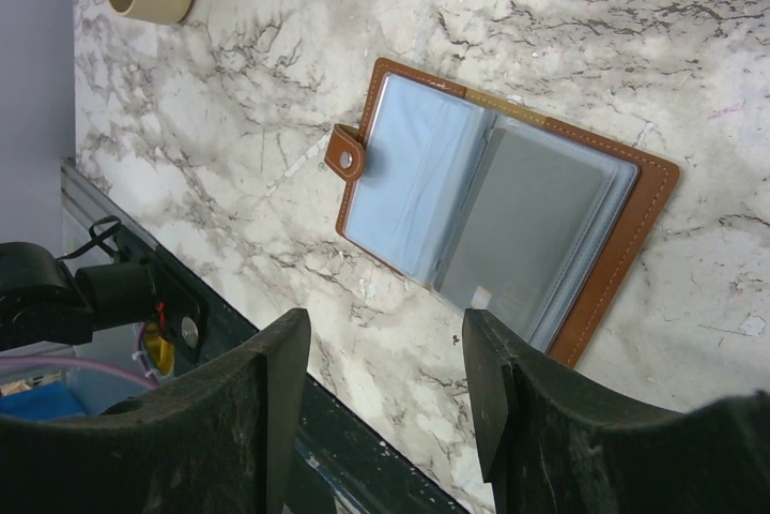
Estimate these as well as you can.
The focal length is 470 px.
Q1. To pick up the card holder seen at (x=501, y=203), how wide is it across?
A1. About 3.8 in.

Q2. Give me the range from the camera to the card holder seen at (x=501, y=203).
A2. About 8.2 in.

